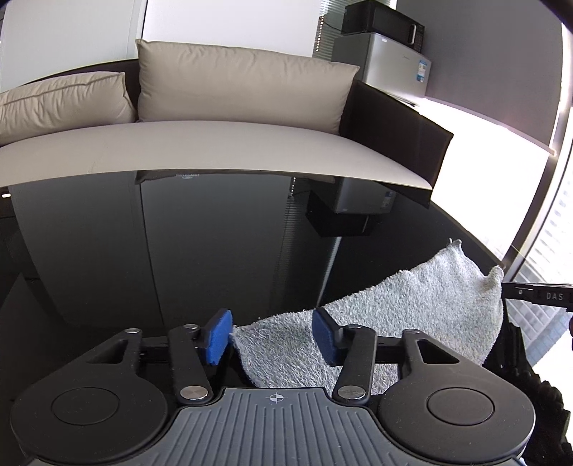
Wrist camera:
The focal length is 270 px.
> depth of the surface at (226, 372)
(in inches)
5.9 inches.
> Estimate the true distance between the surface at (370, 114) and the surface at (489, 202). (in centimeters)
76.5 centimeters.
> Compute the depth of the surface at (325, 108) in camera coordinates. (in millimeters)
1082 millimeters.
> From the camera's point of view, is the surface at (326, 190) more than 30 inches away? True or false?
False.
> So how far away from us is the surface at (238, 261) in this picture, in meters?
0.245 meters.
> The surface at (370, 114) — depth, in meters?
1.075 meters.
